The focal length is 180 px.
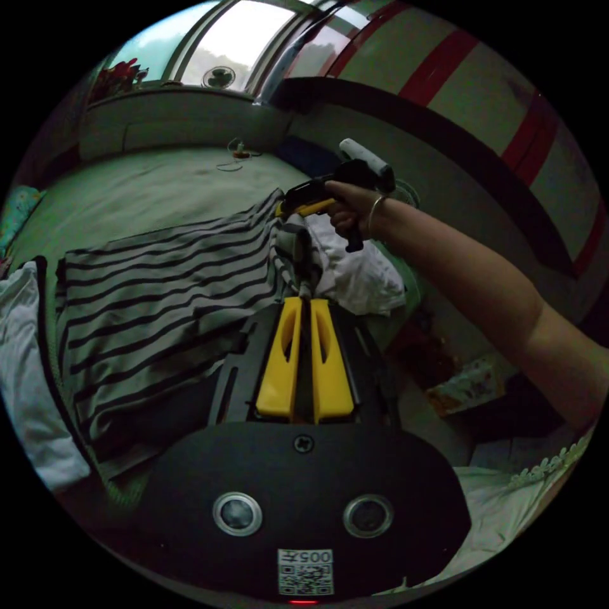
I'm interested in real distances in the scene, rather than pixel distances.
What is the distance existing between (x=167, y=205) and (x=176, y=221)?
0.10 metres

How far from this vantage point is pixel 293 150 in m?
1.10

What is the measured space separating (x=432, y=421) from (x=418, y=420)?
7.88 inches

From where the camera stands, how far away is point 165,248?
0.942 feet

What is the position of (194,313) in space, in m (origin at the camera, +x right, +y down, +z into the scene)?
(-0.177, 0.005, 0.243)

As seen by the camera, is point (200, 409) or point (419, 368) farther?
point (419, 368)

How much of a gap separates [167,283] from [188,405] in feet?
0.68

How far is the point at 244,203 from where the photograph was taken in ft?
1.67

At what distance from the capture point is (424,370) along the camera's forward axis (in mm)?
1118

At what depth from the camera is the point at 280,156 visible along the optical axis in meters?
1.15

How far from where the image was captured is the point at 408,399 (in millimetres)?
1061

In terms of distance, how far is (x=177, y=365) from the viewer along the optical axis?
0.639 feet

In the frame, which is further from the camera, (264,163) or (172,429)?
(264,163)

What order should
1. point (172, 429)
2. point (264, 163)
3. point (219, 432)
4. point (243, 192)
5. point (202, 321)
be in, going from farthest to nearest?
point (264, 163) > point (243, 192) > point (202, 321) > point (172, 429) > point (219, 432)

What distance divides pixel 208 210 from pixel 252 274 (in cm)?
29.7

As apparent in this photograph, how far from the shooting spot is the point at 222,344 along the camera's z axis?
24.2 cm

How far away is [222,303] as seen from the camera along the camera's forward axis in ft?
0.91

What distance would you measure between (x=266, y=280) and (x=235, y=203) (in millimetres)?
359

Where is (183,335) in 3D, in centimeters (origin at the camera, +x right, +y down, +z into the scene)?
(-17.8, 3.7, 21.6)

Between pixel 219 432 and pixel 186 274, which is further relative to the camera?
pixel 186 274

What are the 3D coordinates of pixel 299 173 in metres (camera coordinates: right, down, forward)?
(-0.062, -0.965, 1.043)

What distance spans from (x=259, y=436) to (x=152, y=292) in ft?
1.03

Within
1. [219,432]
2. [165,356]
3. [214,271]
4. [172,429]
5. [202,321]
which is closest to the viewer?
[219,432]
